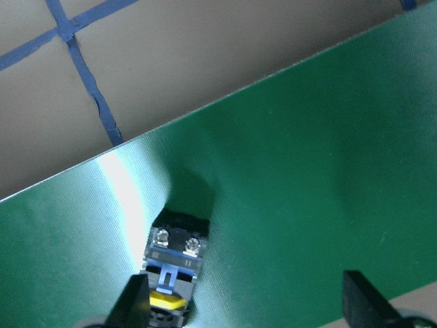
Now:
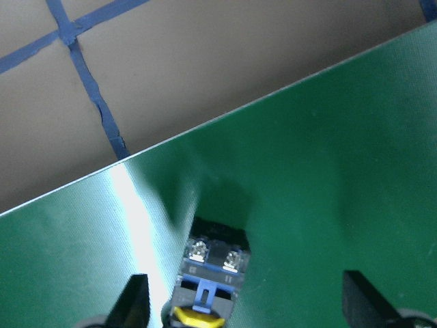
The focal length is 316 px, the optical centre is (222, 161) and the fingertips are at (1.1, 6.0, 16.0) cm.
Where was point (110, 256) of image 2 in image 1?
[88, 245]
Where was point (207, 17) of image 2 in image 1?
[202, 11]
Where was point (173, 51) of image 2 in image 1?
[168, 45]
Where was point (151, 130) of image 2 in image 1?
[145, 121]
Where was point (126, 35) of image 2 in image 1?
[122, 31]
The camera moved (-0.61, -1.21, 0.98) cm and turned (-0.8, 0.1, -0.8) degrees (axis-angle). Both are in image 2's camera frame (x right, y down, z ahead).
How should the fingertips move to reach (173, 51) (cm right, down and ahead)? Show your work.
In image 1: (168, 45)
Lens distortion: small
Corrected for the turn = (168, 45) rotated by (0.8, -0.1, 0.8) degrees = (169, 39)
Shift in y = 39 − 51 = -12 px
Pixels from centre = 39 − 161 = -122 px
Depth = (focal length × move down − pixels from centre × move ahead) ÷ shift = (316 × (-1.21) − (-122) × 0.98) ÷ (-12) = (-382.36 − (-119.56)) ÷ (-12) = -262.8 ÷ (-12) = 21.9 cm
Right of the camera = (x − centre x) × depth ÷ focal length = (173 − 222) × 21.9 ÷ 316 = -3.4 cm
Down from the camera = (y − centre y) × depth ÷ focal length = (51 − 161) × 21.9 ÷ 316 = -7.6 cm
Offset = (right, down, depth) − fingertips = (-3.4, -7.6, 21.9) − (1.1, 6.0, 16.0) = (-4.5, -13.6, 5.9) cm
Between the fingers? no
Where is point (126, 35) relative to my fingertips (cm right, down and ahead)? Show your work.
In image 1: (122, 31)
Lens distortion: small
Corrected for the turn = (122, 31) rotated by (0.8, -0.1, 0.8) degrees = (123, 24)
Shift in y = 24 − 35 = -11 px
Pixels from centre = 24 − 161 = -137 px
Depth = (focal length × move down − pixels from centre × move ahead) ÷ shift = (316 × (-1.21) − (-137) × 0.98) ÷ (-11) = (-382.36 − (-134.26)) ÷ (-11) = -248.1 ÷ (-11) = 22.6 cm
Right of the camera = (x − centre x) × depth ÷ focal length = (126 − 222) × 22.6 ÷ 316 = -6.9 cm
Down from the camera = (y − centre y) × depth ÷ focal length = (35 − 161) × 22.6 ÷ 316 = -9.0 cm
Offset = (right, down, depth) − fingertips = (-6.9, -9.0, 22.6) − (1.1, 6.0, 16.0) = (-8.0, -15.0, 6.6) cm
Between the fingers? no
